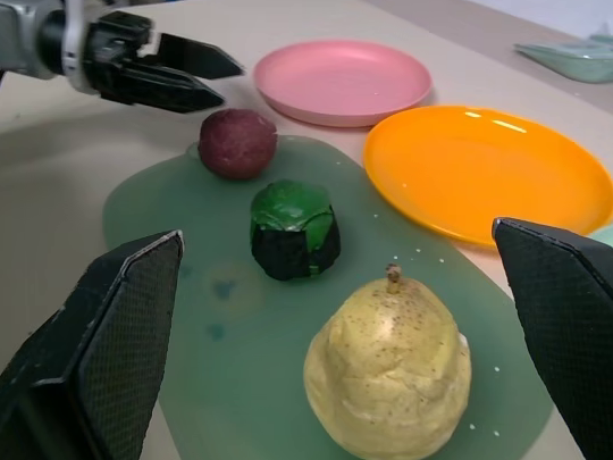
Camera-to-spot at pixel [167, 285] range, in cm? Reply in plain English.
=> The photo places the spot at pixel [167, 285] at a depth of 8.8cm.
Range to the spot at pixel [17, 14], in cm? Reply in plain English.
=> The range from the camera to the spot at pixel [17, 14] is 30.4cm.
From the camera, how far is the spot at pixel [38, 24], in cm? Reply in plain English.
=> Looking through the camera, the spot at pixel [38, 24] is about 31.1cm away.
